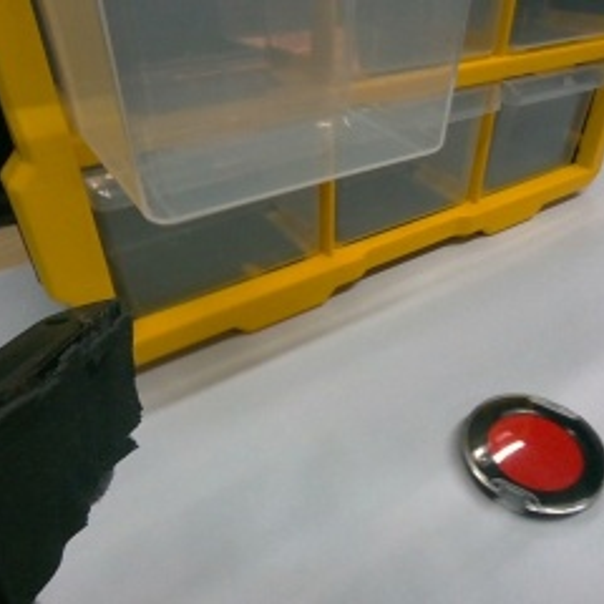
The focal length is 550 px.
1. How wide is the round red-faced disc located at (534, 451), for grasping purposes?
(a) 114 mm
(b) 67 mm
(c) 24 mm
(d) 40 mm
(d) 40 mm
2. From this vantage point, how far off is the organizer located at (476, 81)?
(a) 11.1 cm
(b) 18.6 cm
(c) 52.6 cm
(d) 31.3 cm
(d) 31.3 cm
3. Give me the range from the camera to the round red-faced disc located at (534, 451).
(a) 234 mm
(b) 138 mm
(a) 234 mm
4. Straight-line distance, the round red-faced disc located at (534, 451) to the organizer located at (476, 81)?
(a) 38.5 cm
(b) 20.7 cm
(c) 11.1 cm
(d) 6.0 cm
(b) 20.7 cm
